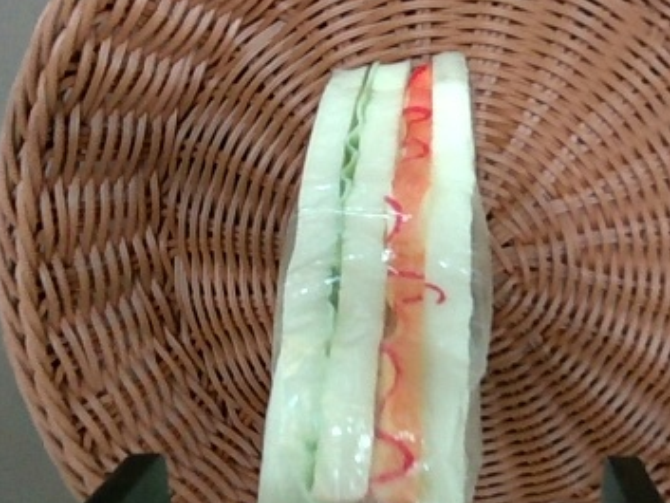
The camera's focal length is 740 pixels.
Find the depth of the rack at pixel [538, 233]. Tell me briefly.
I can't tell, because I don't see any rack.
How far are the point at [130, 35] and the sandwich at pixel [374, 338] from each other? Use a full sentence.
The distance separating the point at [130, 35] and the sandwich at pixel [374, 338] is roughly 12.9 cm.
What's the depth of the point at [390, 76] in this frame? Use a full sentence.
The point at [390, 76] has a depth from the camera of 23.3 cm.
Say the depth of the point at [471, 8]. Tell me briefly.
The depth at the point at [471, 8] is 24.2 cm.
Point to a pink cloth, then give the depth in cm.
I can't answer that: there isn't a pink cloth in the photo.
